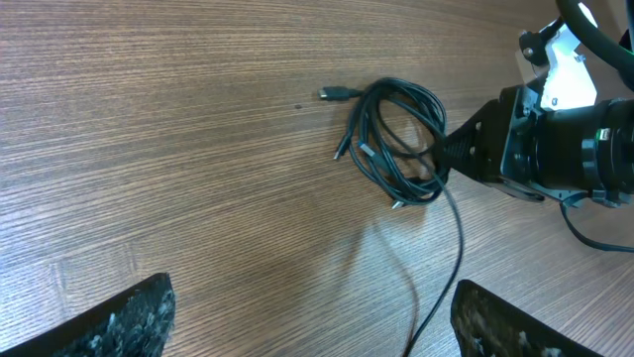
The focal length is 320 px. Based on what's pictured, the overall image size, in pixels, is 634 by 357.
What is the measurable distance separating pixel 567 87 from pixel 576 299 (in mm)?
290

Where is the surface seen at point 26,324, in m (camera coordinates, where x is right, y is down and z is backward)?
(-0.154, 0.077, -0.169)

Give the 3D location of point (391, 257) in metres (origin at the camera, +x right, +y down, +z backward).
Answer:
(0.065, 0.068, -0.280)

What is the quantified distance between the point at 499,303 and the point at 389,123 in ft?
0.838

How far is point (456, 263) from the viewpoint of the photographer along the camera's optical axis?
0.311 metres

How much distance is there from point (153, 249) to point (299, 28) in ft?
0.730

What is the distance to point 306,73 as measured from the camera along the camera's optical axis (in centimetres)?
28.5

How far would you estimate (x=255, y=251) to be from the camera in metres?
0.230

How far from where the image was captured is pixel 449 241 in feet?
1.030

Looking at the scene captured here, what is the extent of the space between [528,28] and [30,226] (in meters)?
0.631

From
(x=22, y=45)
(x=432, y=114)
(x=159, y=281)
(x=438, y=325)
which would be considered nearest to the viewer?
(x=159, y=281)

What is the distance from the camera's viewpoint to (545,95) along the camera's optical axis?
225 millimetres

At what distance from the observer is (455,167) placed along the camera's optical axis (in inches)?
10.88

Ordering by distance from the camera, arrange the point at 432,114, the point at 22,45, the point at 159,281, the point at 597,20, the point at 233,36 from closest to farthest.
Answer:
the point at 159,281 → the point at 22,45 → the point at 233,36 → the point at 432,114 → the point at 597,20

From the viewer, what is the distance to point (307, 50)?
0.292 meters

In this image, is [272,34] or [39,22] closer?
[39,22]

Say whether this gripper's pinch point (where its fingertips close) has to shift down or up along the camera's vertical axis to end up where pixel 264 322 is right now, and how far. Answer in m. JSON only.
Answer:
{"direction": "down", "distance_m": 0.065}

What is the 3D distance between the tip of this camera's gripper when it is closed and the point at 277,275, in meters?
0.145

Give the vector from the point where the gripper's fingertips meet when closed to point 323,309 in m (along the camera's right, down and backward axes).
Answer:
(0.005, 0.065, -0.147)

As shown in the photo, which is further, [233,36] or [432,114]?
[432,114]

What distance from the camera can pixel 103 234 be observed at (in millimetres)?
192

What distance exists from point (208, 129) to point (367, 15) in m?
0.215

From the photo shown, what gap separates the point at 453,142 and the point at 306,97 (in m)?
0.136

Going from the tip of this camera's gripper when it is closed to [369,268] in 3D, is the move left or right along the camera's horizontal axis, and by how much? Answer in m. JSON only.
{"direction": "right", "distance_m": 0.045}

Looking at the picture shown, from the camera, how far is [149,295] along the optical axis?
0.081 meters

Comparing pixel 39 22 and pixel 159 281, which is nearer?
pixel 159 281

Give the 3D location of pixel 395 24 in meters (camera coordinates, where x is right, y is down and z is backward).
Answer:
(0.086, -0.171, -0.353)
